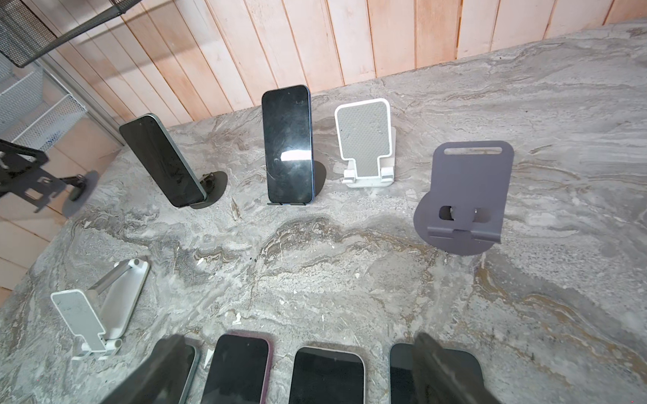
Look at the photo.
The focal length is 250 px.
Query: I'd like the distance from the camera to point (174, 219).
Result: around 44.5 cm
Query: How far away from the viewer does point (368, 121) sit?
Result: around 31.6 cm
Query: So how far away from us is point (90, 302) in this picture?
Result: around 29.8 cm
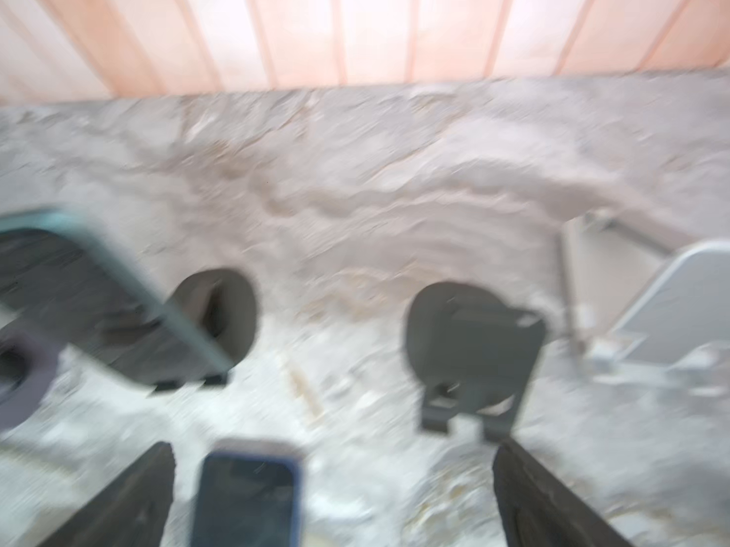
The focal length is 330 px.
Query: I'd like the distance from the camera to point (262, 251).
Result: around 27.9 cm
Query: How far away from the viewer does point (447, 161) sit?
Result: around 30.1 cm
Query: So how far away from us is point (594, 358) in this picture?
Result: around 22.5 cm
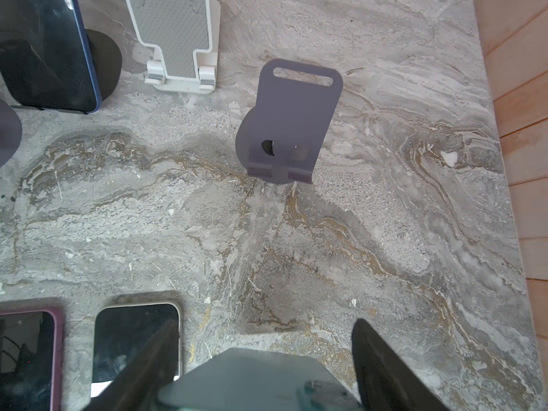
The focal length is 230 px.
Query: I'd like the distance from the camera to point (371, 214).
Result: around 25.1 cm
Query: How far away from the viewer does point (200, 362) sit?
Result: around 20.4 cm
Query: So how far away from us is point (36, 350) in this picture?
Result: around 17.9 cm
